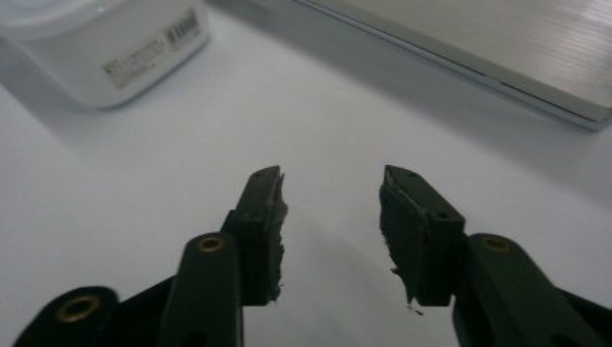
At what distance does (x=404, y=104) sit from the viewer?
187 millimetres

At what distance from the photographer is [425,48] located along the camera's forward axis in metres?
0.200

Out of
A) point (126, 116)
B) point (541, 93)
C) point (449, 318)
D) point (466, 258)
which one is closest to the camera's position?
point (466, 258)

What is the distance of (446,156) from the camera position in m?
0.167

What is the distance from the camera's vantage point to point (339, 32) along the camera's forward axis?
0.226m

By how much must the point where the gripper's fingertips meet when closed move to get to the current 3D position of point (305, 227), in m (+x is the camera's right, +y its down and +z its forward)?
(-0.009, 0.020, 0.039)

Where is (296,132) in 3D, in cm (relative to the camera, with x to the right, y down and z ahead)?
(-0.5, -2.4, 18.2)

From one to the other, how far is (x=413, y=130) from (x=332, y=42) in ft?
0.297

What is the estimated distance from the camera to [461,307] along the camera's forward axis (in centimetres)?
7.1

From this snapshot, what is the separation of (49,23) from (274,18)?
0.469 feet

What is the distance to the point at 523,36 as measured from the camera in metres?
0.190

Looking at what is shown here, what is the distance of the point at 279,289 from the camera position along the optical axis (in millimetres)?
136

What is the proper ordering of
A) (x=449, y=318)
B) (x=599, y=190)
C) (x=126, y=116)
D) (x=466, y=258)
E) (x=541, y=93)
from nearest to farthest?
(x=466, y=258), (x=449, y=318), (x=599, y=190), (x=541, y=93), (x=126, y=116)

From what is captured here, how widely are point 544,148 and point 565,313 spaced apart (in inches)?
5.75

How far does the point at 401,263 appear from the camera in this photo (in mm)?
86

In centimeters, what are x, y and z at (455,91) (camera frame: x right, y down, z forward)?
(9.1, -4.9, 19.0)

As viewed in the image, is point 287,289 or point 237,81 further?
point 237,81

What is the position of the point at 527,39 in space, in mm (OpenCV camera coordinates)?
(134, -81, 188)

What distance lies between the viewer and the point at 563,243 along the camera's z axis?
14.0 centimetres

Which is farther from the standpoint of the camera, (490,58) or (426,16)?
(426,16)

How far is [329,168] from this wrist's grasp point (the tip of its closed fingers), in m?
0.056

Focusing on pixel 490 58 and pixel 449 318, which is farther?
pixel 490 58

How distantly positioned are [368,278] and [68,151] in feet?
0.600

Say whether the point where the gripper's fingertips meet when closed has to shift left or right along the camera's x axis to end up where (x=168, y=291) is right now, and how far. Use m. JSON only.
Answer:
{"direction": "left", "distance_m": 0.038}

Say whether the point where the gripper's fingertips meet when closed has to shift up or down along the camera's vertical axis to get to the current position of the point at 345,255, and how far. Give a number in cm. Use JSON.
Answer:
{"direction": "down", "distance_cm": 3.1}

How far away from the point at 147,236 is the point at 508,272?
0.492 ft

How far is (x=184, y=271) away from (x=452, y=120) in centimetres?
16.7
